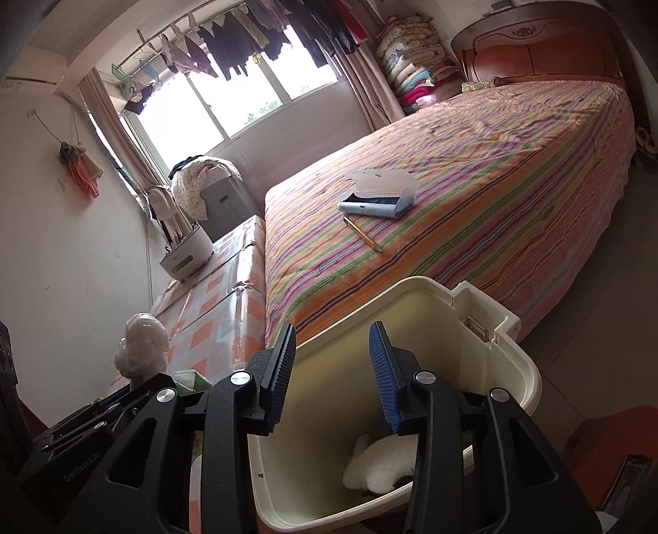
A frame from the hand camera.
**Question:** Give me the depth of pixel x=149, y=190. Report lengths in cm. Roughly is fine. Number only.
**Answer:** 142

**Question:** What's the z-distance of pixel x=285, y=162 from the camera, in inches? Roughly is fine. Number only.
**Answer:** 99

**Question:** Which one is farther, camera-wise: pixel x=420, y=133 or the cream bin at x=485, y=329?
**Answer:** pixel x=420, y=133

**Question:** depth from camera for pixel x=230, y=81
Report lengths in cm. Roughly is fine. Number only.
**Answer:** 202

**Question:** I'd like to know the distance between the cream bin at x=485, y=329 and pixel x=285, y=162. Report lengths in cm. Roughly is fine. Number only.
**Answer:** 270

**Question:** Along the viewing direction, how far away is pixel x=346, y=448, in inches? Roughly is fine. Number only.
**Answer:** 11

